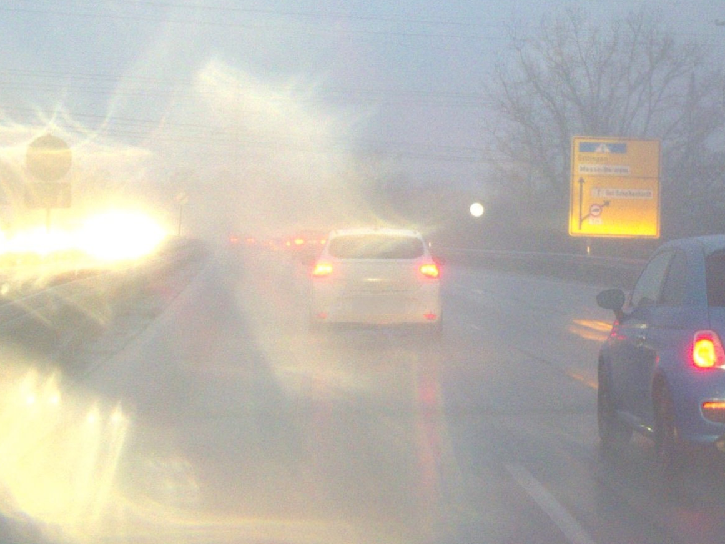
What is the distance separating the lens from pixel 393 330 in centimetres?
2613

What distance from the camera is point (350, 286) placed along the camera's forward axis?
26.2 metres

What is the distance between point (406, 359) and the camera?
26.1m

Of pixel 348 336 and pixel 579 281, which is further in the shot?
pixel 579 281

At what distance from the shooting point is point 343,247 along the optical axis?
26112mm

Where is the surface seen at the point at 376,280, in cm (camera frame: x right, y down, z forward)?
(17, 10, 2610)

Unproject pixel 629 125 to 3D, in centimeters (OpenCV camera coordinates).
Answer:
(882, -481, 7082)

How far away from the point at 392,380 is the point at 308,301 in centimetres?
142

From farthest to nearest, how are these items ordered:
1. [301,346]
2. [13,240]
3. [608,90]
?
[608,90], [13,240], [301,346]

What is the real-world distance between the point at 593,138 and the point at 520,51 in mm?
3746

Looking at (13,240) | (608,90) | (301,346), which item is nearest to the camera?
(301,346)

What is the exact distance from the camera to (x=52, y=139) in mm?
34601

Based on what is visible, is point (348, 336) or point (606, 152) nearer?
point (348, 336)

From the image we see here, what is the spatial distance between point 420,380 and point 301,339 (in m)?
1.57

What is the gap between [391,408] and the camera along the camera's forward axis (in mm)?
26140

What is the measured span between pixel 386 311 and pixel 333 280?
0.75m

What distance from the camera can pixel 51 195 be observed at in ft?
113

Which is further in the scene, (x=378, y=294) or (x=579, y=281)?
(x=579, y=281)

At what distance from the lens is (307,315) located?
2631cm

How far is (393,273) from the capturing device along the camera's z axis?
26139 millimetres

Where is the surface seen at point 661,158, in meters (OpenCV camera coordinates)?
(9.89, -3.71, 70.85)

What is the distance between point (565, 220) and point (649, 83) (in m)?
5.24

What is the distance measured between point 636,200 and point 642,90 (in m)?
3.59
